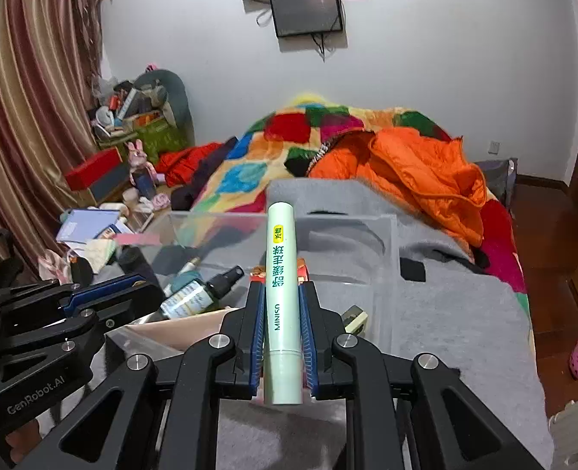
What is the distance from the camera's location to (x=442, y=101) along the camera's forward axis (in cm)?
132.0

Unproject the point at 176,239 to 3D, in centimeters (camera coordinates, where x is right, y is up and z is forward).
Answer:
(-14.1, -0.7, 31.2)

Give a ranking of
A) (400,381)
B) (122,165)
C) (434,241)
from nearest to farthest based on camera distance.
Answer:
(400,381), (434,241), (122,165)

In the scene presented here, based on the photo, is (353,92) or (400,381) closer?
(400,381)

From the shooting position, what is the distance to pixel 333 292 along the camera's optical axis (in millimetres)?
257

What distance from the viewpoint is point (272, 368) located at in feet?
0.306

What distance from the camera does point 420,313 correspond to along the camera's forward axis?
213mm

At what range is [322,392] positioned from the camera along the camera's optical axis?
69mm

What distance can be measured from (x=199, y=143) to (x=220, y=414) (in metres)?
2.059

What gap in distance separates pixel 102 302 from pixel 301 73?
170.5cm

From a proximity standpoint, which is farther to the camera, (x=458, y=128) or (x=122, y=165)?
(x=458, y=128)

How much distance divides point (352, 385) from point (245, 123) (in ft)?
6.263

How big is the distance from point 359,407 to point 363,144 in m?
0.515

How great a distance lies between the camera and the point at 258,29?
50.53 inches

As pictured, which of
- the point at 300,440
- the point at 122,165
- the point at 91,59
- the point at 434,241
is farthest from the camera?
the point at 91,59

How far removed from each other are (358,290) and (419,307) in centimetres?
6.3

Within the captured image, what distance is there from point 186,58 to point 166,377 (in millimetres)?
2022

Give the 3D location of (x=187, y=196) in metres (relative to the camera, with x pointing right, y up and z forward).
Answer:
(-0.366, 0.137, 0.904)

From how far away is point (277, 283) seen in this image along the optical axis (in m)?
0.117

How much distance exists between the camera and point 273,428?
6.24 inches

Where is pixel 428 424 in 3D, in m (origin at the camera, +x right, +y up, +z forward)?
(0.036, -0.048, 0.047)

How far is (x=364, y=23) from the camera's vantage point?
44.60 inches

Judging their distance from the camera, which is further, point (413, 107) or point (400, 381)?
point (413, 107)
